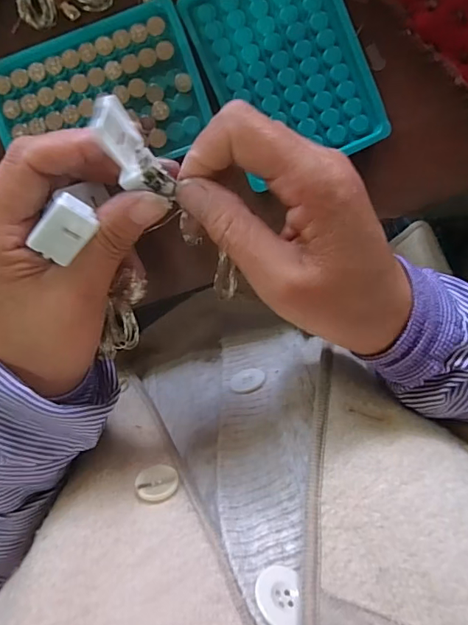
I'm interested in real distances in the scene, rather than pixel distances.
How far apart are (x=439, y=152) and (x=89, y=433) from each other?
0.279m

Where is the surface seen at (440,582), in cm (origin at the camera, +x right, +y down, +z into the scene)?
(7.7, 10.0, 19.0)

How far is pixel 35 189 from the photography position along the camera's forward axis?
19.1 centimetres

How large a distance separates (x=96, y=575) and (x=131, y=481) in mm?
46

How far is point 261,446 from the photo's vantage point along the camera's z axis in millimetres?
270

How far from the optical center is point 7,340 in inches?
8.34

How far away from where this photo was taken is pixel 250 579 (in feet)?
0.693

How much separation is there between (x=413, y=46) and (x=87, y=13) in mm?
214

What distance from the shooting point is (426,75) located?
0.974 ft

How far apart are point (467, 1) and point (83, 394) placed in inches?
12.97

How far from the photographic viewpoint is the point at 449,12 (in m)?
0.283

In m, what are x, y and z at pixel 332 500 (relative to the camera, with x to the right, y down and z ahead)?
(0.043, 0.082, 0.221)

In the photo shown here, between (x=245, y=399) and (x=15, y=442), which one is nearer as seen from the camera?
(x=15, y=442)

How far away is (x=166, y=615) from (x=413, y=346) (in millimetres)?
154

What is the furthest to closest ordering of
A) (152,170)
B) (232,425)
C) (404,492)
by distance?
(232,425) → (404,492) → (152,170)

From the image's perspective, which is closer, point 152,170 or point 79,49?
point 152,170

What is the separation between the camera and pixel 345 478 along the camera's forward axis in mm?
225

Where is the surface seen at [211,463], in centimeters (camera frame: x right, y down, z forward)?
(-1.3, 8.3, 27.0)

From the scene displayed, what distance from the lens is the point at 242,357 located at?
1.143 ft

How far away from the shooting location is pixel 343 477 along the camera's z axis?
0.226m

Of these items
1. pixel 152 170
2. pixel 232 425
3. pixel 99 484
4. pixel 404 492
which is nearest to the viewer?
pixel 152 170

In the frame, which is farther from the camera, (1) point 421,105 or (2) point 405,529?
(1) point 421,105

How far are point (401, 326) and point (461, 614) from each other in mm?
107
